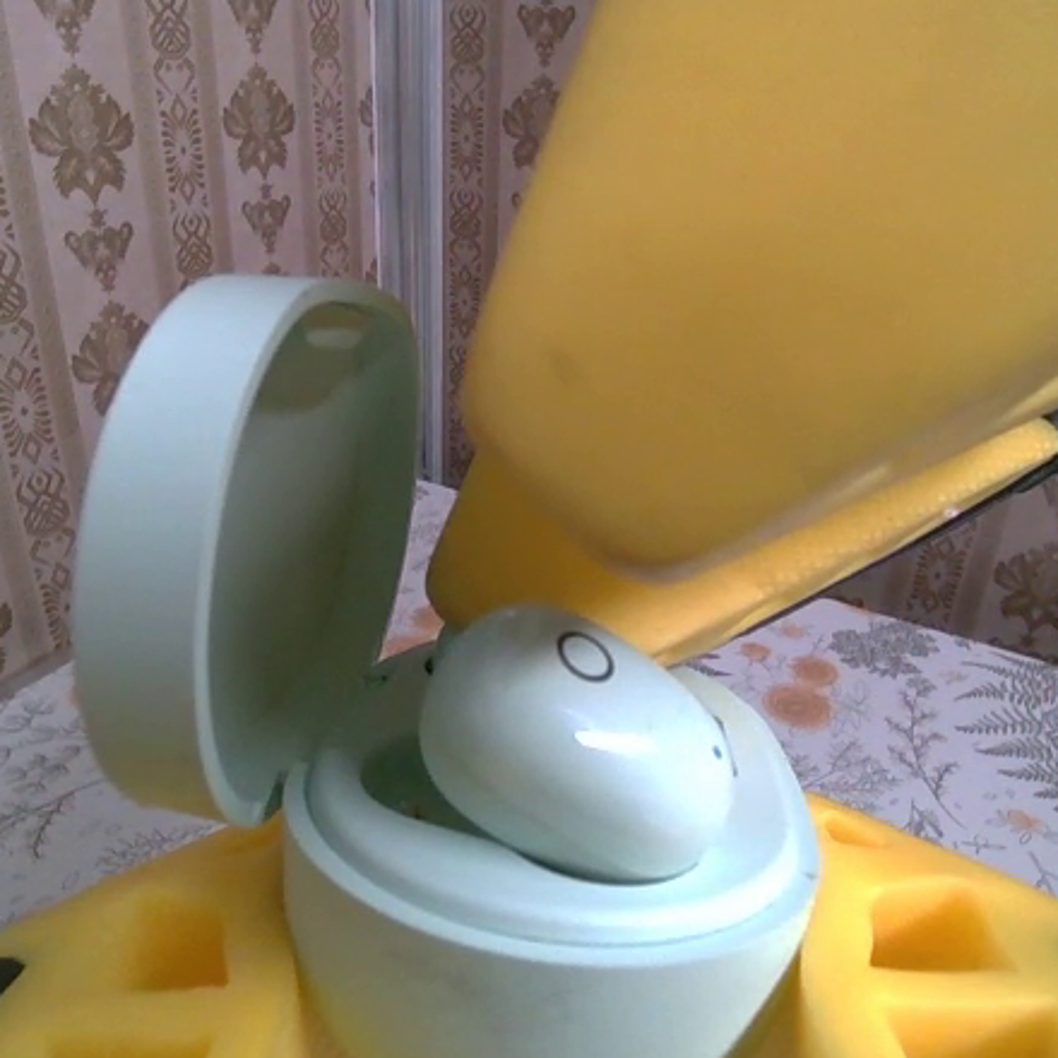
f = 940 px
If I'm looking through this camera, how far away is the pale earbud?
approx. 0.055 metres

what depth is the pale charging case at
approx. 0.052 metres

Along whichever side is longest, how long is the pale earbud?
approx. 0.021 metres

